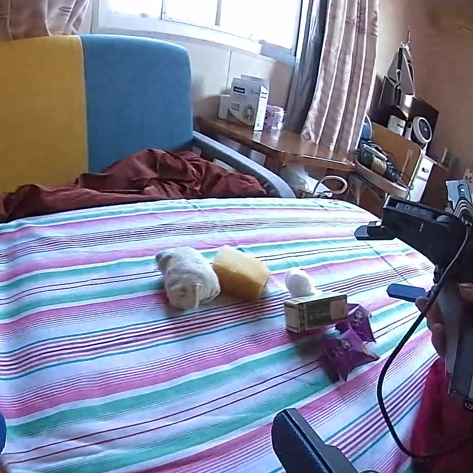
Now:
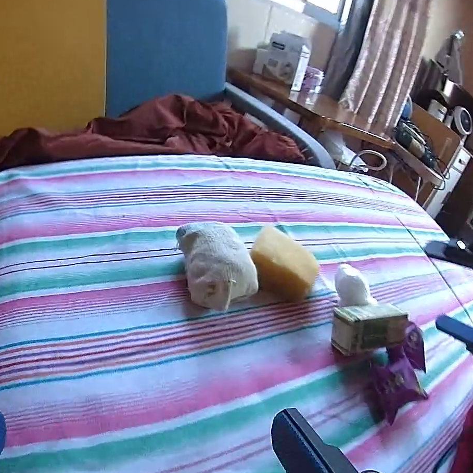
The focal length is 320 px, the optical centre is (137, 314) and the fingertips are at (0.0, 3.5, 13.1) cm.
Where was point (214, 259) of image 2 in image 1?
[184, 271]
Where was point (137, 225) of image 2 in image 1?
[126, 256]
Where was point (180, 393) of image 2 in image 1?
[167, 366]
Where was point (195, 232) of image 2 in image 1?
[169, 255]
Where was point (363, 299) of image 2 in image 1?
[308, 291]
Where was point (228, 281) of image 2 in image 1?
[195, 285]
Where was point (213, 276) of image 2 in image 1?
[183, 283]
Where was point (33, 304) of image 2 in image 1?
[51, 314]
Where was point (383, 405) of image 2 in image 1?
[336, 368]
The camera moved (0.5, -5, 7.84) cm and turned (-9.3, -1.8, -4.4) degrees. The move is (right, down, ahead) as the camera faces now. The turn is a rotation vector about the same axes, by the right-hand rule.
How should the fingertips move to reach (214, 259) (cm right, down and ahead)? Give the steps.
In image 1: (184, 271)
Lens distortion: small
With the camera's turn undone = (184, 271) rotated by (9.3, 1.8, 4.4) degrees = (202, 220)
Disparity in y = 220 - 259 = -39 px
Pixels from centre = 220 - 314 = -94 px
Depth = (focal length × move down - pixels from centre × move ahead) / disparity = (320 × (-5) - (-94) × 7.84) / (-39) = (-1600 - (-736.96)) / (-39) = -863.04 / (-39) = 22.1 cm
Right of the camera ≈ 5.5 cm
Down from the camera ≈ -3.9 cm
Offset = (right, down, depth) - fingertips = (5.5, -3.9, 22.1) - (0.0, 3.5, 13.1) = (5.5, -7.4, 9.0) cm
If I closed now, would that point be between the fingertips? no
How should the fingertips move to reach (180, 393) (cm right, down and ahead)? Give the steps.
In image 1: (167, 366)
Lens distortion: small
With the camera's turn undone = (167, 366) rotated by (9.3, 1.8, 4.4) degrees = (175, 316)
Disparity in y = 316 - 393 = -77 px
Pixels from centre = 316 - 314 = 2 px
Depth = (focal length × move down - pixels from centre × move ahead) / disparity = (320 × (-5) - 2 × 7.84) / (-77) = (-1600 - 15.68) / (-77) = -1615.68 / (-77) = 21.0 cm
Right of the camera ≈ 2.9 cm
Down from the camera ≈ 5.4 cm
Offset = (right, down, depth) - fingertips = (2.9, 5.4, 21.0) - (0.0, 3.5, 13.1) = (2.9, 1.9, 7.9) cm
If I closed now, would that point be between the fingertips? no
